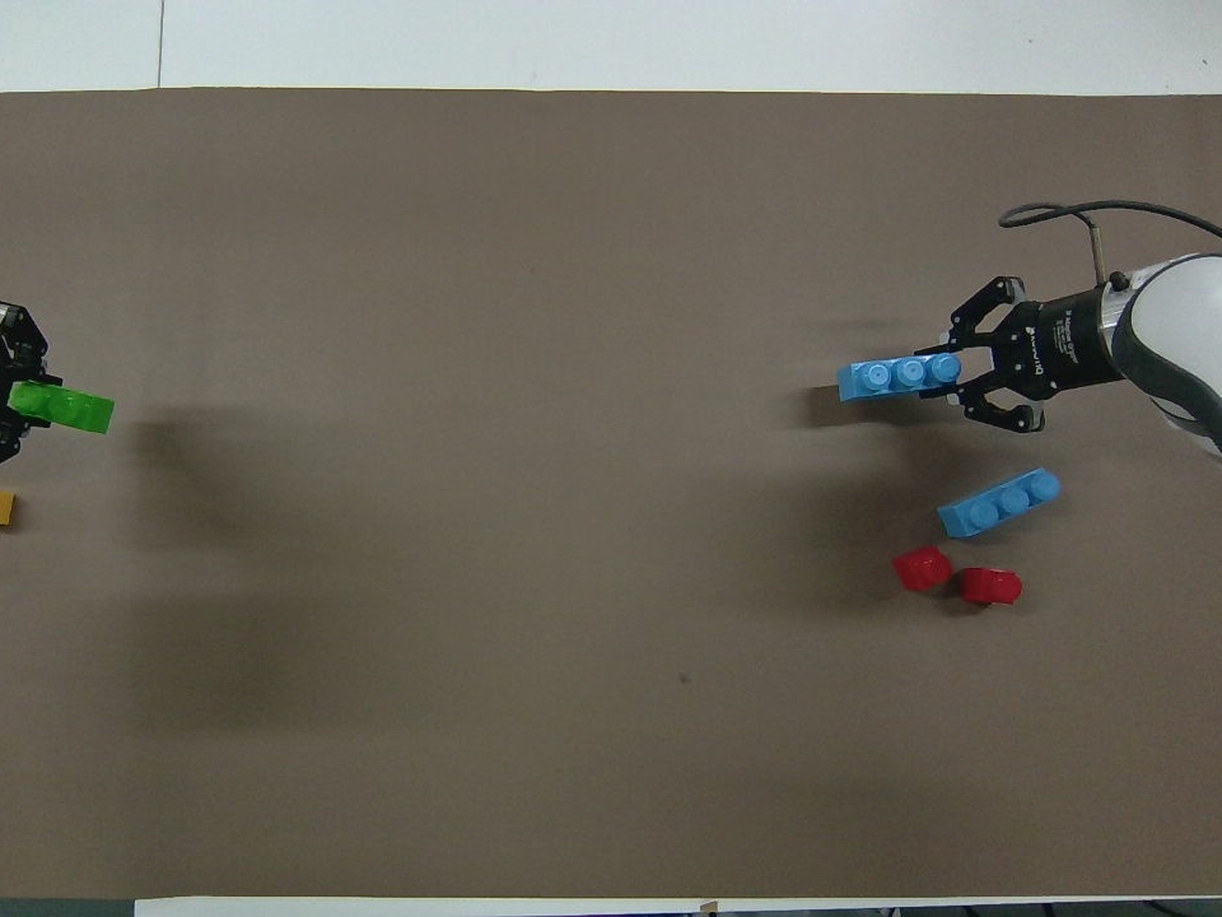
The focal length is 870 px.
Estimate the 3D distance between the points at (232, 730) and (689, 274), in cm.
63.1
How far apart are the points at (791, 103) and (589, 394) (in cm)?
36.8
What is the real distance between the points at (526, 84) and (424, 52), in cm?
11.3
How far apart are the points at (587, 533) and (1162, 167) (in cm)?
69.5
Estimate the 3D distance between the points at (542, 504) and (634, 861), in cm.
34.4
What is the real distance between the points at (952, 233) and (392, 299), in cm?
57.2
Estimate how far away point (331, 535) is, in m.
0.848
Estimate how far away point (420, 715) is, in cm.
83.0
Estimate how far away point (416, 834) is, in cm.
81.6
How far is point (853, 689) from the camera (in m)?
0.837
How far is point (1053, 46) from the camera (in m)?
0.911
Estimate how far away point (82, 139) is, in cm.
89.3
